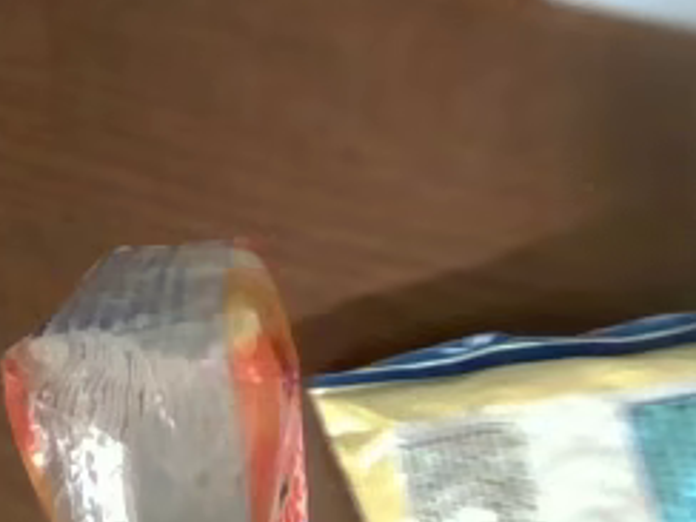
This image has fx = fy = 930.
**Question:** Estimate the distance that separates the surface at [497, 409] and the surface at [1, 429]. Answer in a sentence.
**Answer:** They're about 0.152 m apart.

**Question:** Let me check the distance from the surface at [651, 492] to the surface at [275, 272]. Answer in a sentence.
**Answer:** It comes to 0.126 m.

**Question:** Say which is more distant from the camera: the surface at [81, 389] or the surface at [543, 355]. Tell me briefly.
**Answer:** Farther: the surface at [543, 355]

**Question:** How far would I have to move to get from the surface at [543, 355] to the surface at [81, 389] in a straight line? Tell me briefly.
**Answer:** Close to 0.230 m.

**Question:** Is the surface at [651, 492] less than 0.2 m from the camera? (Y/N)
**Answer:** N

